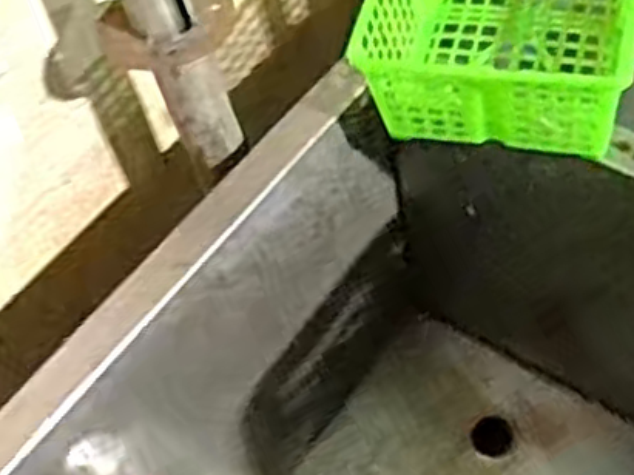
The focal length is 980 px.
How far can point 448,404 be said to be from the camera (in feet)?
3.44

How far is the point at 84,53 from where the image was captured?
841 millimetres

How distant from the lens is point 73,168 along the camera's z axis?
2.974ft

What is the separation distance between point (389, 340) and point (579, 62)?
1.386 feet

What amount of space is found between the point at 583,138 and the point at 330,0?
44.2 cm

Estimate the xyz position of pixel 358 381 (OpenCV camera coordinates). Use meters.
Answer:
(0.049, 0.159, 1.088)

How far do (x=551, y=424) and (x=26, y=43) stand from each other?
640 mm

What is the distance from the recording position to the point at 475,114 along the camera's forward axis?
0.74m

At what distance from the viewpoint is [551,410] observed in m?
1.03

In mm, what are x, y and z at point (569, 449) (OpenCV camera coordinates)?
(269, 225, 1024)

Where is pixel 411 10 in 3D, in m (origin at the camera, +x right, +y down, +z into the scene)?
(0.082, -0.196, 0.828)

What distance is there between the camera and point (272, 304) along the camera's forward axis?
0.85 meters

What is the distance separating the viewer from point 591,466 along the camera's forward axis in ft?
3.35

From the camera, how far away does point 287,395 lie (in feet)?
3.24

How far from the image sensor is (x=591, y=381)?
1.01m

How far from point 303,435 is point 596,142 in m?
0.47

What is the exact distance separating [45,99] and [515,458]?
58.6cm

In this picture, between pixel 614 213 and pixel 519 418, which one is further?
pixel 519 418

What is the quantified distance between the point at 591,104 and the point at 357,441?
49.3 centimetres
